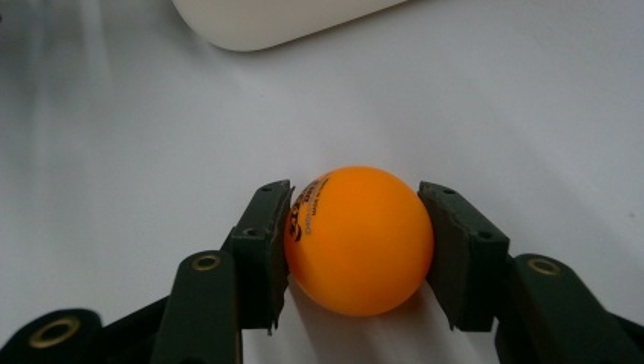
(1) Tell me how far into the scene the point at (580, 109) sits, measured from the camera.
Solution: 133 mm
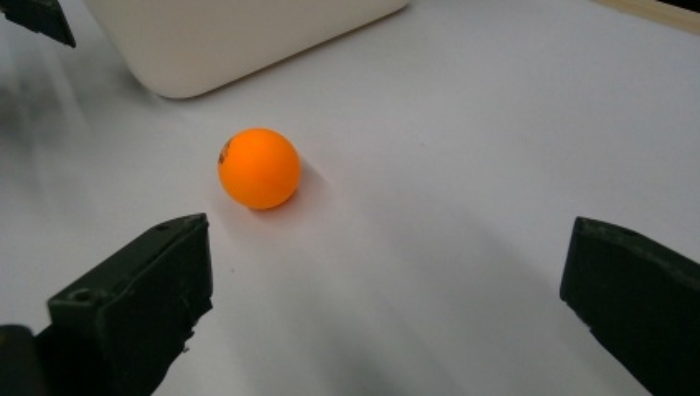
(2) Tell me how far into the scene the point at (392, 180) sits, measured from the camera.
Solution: 198 mm
